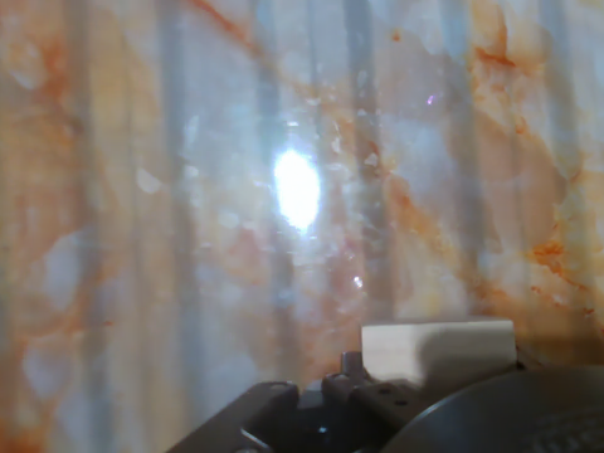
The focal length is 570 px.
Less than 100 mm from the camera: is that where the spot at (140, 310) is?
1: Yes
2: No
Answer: 2
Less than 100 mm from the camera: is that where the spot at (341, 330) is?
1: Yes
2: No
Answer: 2
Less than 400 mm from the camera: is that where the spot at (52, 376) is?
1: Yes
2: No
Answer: 1
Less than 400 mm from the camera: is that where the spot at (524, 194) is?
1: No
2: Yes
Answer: 2
